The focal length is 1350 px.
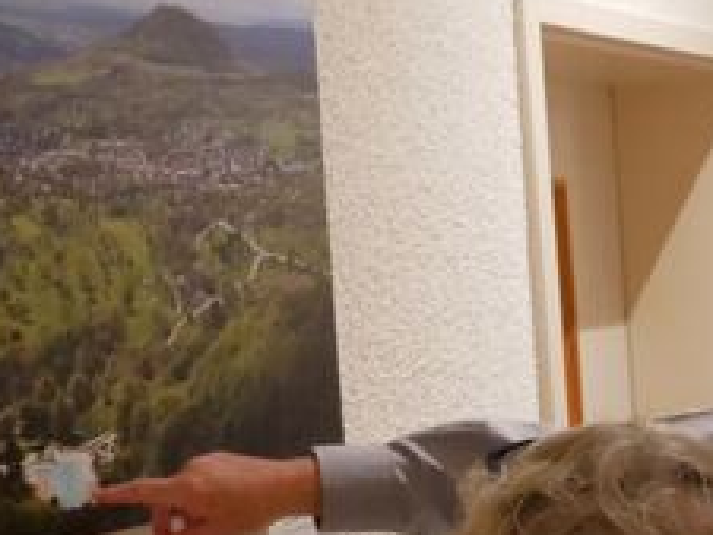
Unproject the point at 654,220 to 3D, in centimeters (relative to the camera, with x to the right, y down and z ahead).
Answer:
(73, -12, 325)

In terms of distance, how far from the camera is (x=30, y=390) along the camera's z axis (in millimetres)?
1412

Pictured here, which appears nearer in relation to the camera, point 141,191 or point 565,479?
point 565,479

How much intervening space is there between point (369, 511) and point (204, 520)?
0.69ft

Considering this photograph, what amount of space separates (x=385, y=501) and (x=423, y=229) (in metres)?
0.52

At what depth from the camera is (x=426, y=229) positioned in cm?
204

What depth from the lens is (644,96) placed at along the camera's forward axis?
127 inches

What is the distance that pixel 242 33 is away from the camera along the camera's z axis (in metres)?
1.69

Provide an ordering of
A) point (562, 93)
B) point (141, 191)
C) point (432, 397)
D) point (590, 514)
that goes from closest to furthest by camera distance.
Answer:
point (590, 514), point (141, 191), point (432, 397), point (562, 93)

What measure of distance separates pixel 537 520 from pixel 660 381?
234 cm

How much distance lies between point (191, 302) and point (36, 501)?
294 millimetres

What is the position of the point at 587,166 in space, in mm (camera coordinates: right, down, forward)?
(551, -241, 3189)

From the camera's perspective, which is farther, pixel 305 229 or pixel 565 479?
pixel 305 229

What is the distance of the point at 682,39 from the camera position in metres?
2.81

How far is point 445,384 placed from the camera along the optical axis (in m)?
2.07

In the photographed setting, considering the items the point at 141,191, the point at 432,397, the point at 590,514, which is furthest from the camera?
the point at 432,397

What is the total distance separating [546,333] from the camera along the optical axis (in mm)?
2316

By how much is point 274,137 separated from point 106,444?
457 mm

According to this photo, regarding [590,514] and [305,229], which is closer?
[590,514]

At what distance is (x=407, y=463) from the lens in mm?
1670

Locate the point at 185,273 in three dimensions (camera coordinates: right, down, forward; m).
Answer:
(-0.19, 0.01, 1.59)

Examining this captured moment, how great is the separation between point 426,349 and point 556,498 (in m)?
1.04

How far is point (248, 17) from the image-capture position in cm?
170
